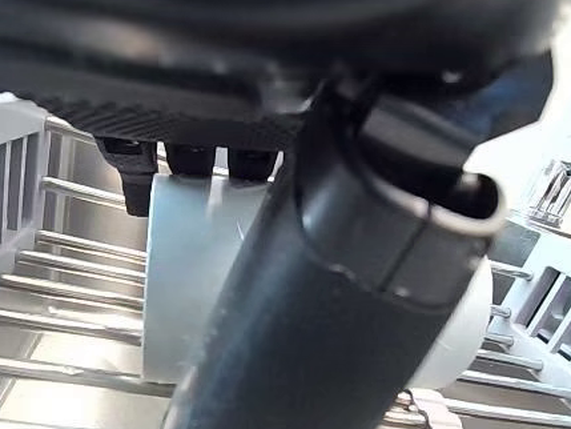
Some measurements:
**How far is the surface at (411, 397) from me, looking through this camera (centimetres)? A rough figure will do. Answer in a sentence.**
The surface at (411, 397) is at a depth of 18 cm.

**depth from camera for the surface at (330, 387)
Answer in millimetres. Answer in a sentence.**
The surface at (330, 387) is at a depth of 58 mm.

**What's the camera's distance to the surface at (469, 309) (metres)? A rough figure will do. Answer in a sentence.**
The surface at (469, 309) has a depth from the camera of 0.14 m.

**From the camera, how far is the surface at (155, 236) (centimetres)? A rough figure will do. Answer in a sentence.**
From the viewpoint of this photo, the surface at (155, 236) is 11 cm away.

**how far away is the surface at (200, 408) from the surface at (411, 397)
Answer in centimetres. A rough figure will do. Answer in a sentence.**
The distance from the surface at (411, 397) to the surface at (200, 408) is 14 cm.

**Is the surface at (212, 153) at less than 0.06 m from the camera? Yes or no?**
no

